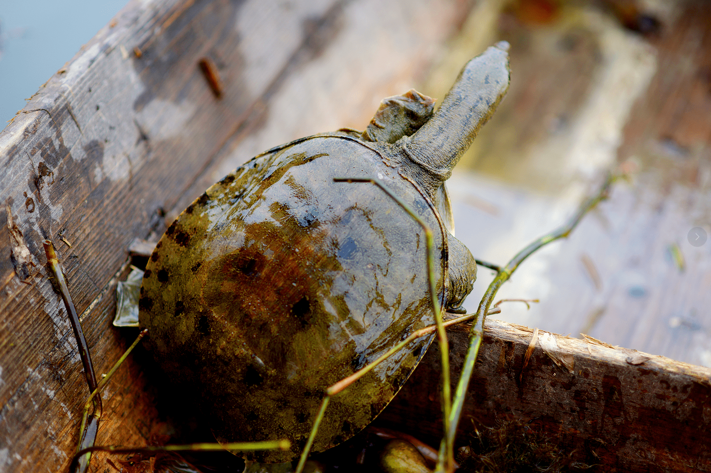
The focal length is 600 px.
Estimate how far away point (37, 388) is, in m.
0.25
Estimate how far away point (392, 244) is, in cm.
27.1
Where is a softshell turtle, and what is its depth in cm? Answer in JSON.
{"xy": [315, 269], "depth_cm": 26.2}
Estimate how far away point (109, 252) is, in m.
0.31
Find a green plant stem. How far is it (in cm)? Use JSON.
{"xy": [493, 290], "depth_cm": 28.8}
